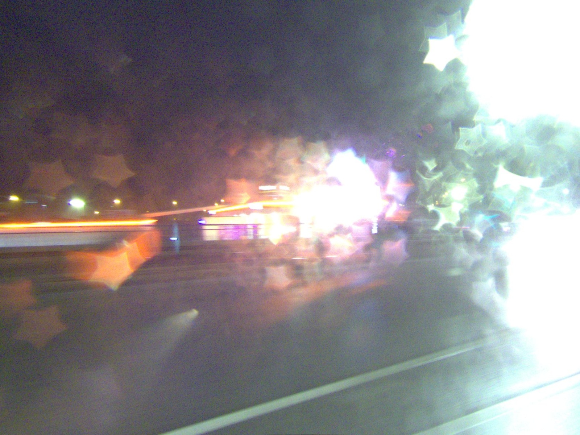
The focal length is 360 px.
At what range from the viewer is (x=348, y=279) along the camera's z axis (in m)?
8.20

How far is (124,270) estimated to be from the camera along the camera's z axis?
8.69 m

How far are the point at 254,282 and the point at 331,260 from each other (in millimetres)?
3149

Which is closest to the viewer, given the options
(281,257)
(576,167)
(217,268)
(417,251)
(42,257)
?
(42,257)

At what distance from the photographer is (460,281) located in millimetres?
8132

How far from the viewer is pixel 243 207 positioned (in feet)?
93.1

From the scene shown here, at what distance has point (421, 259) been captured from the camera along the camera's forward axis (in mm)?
11754

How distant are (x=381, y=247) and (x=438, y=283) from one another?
728 centimetres

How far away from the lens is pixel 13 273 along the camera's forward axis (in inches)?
326

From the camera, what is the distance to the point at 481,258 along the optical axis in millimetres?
12565

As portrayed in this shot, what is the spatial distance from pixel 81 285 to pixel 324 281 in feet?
15.6

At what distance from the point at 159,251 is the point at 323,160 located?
6709 mm

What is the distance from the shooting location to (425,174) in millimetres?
14822

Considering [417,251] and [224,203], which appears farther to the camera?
[224,203]

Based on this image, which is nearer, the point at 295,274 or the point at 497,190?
the point at 295,274

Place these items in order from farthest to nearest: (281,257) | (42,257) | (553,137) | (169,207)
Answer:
(169,207) > (553,137) > (281,257) > (42,257)

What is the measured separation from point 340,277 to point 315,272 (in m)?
0.79

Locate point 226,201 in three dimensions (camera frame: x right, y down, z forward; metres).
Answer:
(-6.61, -1.67, 37.94)

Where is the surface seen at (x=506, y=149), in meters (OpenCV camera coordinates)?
(13.25, -3.96, 21.11)

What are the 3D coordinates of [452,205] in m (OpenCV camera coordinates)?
(26.81, -1.88, 57.44)

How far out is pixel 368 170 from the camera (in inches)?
510

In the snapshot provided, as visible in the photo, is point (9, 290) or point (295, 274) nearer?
point (9, 290)

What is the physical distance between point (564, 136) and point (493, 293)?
18083 millimetres
